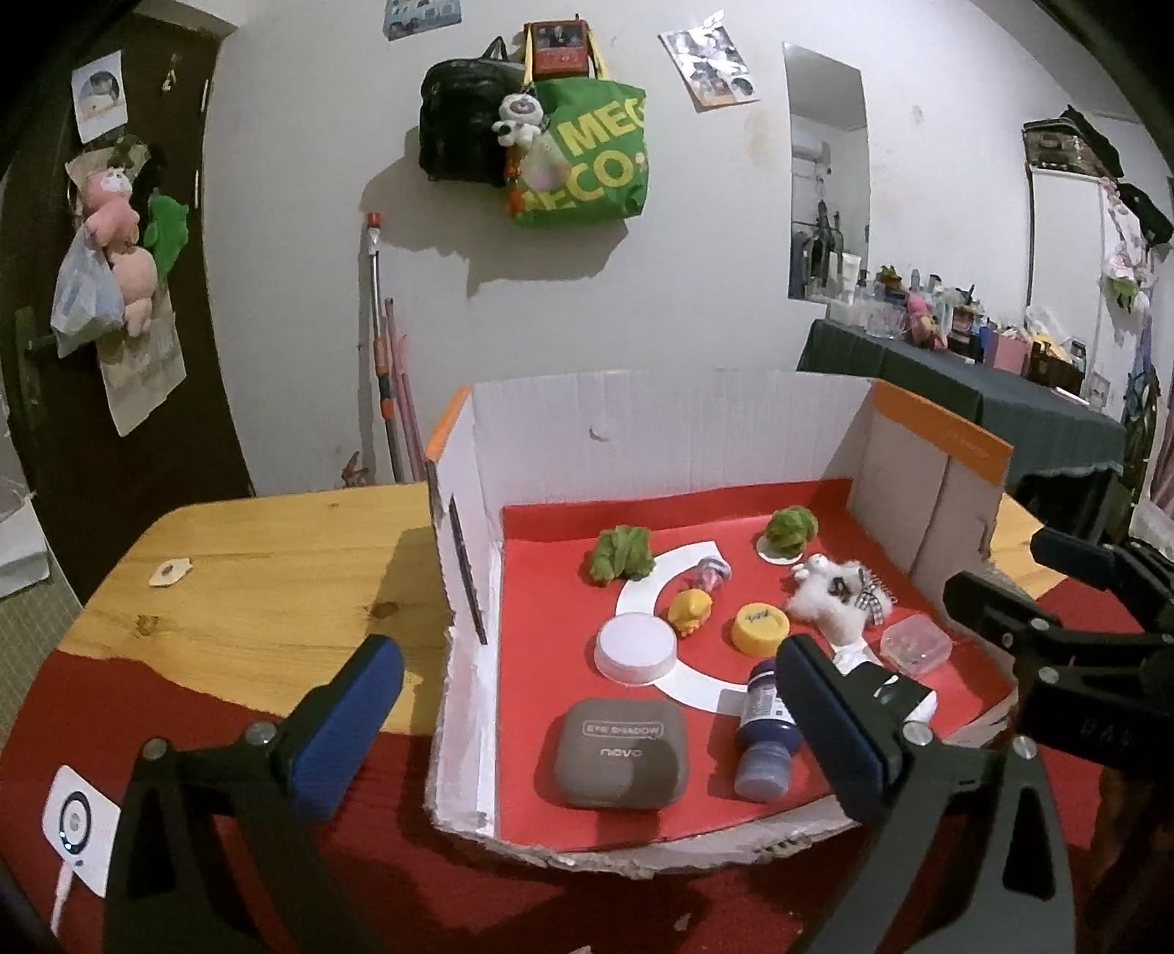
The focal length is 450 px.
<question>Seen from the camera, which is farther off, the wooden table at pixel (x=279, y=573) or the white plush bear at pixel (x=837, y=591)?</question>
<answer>The wooden table</answer>
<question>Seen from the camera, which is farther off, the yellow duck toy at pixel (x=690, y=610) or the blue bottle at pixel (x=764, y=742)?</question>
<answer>The yellow duck toy</answer>
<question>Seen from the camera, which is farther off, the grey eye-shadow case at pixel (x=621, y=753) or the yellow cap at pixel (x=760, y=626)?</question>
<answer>The yellow cap</answer>
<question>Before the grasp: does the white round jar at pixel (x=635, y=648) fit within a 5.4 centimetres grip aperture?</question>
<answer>Yes</answer>
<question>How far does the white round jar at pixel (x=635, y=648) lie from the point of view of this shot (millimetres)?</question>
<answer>194 millimetres</answer>
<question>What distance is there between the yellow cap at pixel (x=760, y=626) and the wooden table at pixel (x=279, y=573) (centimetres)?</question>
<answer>30.8 centimetres</answer>
